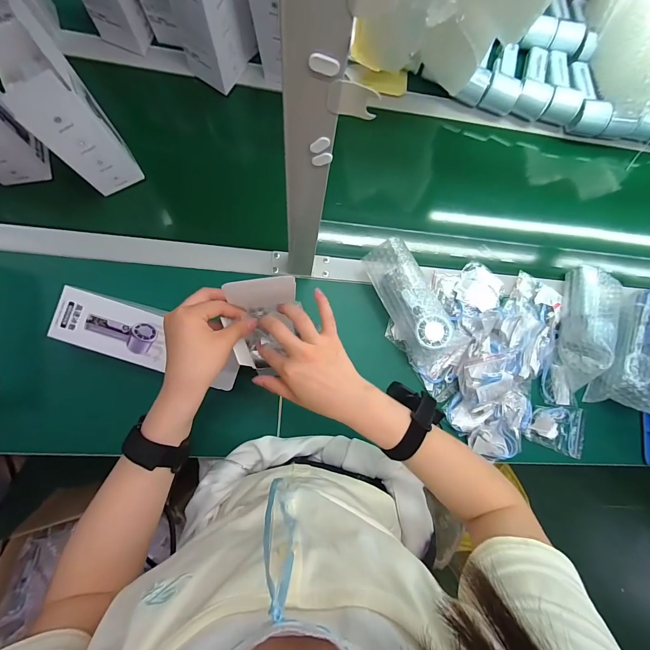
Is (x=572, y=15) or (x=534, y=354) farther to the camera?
(x=572, y=15)

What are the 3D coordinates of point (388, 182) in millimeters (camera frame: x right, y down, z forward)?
(174, -377, 897)

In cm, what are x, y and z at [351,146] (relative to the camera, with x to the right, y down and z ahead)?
(6.8, -43.6, 83.4)

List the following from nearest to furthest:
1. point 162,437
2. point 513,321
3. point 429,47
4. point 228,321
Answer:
point 162,437 < point 228,321 < point 513,321 < point 429,47

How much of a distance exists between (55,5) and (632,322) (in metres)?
1.123

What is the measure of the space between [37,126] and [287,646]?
0.583 meters

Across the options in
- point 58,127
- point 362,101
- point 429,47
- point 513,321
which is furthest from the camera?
point 429,47

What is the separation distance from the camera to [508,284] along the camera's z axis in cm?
59.4

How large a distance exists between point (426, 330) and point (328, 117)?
34.5 centimetres

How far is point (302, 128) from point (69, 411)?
56.4 cm

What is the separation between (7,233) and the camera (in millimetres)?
548

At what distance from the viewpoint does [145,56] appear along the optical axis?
61.5cm

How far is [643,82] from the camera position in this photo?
0.570 m

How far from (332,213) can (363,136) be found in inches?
9.71

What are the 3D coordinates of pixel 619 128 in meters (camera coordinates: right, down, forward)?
(0.570, -0.377, 0.629)

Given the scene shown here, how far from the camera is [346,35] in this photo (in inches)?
7.24

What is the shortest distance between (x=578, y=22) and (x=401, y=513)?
3.165ft

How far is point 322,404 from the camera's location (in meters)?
0.333

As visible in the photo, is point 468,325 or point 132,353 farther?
point 468,325

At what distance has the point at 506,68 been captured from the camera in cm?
65.6

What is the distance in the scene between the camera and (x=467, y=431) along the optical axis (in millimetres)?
531

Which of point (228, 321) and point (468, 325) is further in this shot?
point (468, 325)

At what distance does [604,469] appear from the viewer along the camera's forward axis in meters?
1.295
